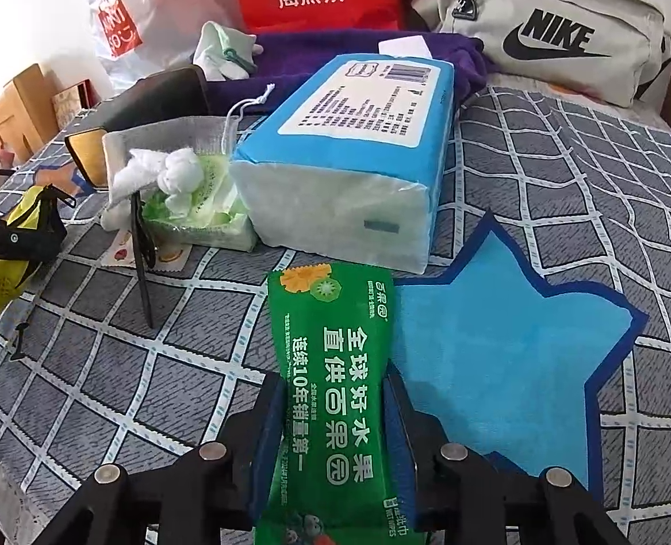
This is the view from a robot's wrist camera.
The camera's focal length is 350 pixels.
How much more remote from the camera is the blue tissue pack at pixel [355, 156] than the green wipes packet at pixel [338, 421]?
2.9 centimetres
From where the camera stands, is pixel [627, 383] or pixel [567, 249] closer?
Pixel [627, 383]
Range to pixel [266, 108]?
29.3 centimetres
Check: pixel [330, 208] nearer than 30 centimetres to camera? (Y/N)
Y
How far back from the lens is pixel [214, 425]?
12.7 centimetres
